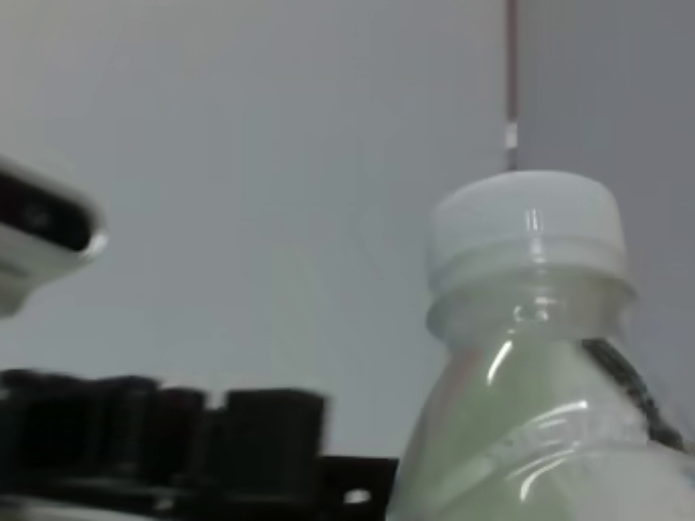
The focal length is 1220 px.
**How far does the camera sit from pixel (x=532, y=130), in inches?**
The depth is 33.6 inches.

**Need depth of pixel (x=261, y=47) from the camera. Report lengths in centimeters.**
It's about 81.1 centimeters away.

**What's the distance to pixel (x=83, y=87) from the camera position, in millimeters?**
The camera is 777 millimeters from pixel (x=83, y=87).

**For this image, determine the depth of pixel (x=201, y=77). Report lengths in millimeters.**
Close to 800 millimeters.

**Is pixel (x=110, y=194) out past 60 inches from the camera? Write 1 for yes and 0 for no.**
0

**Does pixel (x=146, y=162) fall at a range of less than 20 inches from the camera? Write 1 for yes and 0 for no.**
0

